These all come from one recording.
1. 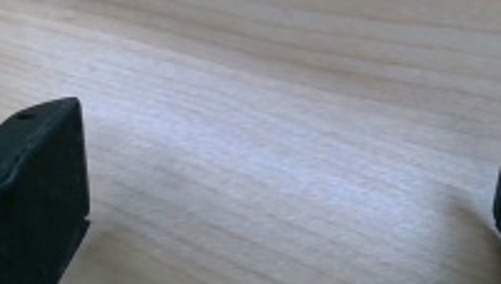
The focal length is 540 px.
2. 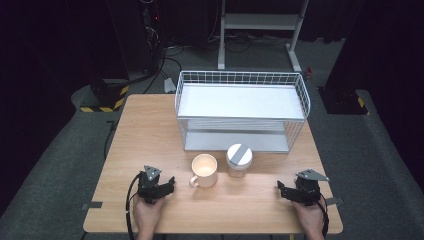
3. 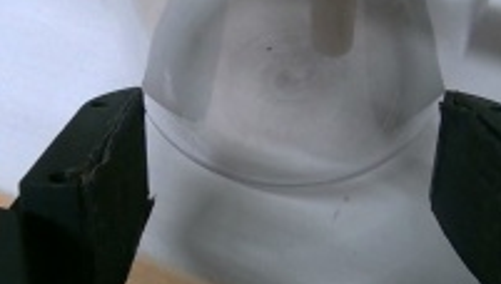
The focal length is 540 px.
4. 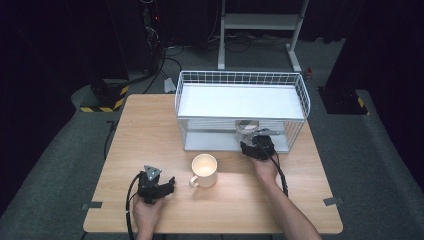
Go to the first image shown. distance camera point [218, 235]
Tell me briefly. Looks like 10.7 cm.
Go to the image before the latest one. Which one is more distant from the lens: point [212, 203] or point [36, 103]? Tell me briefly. It would be point [36, 103].
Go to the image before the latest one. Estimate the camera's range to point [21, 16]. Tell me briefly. Around 15.5 cm.
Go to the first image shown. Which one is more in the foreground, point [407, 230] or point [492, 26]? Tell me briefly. That's point [407, 230].
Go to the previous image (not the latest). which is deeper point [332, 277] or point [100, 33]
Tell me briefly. I'd go with point [100, 33].
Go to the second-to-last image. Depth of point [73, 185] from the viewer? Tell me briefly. Looks like 6.9 cm.
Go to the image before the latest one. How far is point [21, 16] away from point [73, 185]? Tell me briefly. My estimate is 10.5 cm.
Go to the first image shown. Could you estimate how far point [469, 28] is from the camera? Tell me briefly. It's 12.8 cm away.
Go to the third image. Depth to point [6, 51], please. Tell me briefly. Roughly 14.9 cm.
